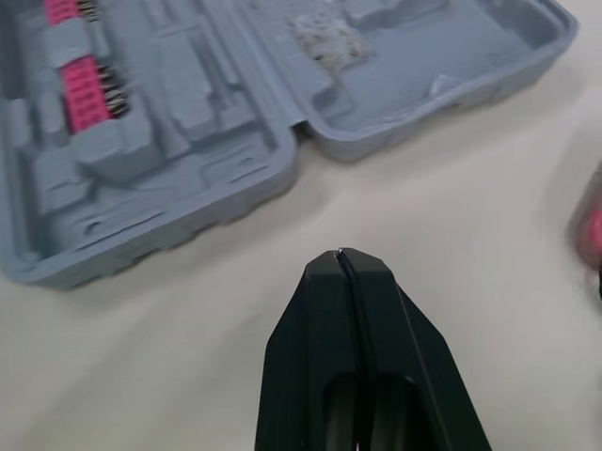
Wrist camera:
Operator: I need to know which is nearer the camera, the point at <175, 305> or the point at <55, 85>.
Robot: Should be the point at <175, 305>.
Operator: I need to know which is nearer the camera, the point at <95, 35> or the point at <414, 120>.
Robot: Should be the point at <414, 120>.
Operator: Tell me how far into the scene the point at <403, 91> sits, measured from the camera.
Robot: It's about 177 millimetres away.
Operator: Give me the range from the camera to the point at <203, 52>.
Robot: It's 176 millimetres away.
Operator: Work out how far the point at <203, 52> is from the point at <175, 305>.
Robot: Roughly 120 millimetres in a straight line.
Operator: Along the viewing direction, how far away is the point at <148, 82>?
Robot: 183 millimetres from the camera.
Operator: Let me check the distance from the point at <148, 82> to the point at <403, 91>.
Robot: Just about 126 millimetres.
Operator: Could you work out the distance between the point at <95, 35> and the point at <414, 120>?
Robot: Approximately 174 millimetres.
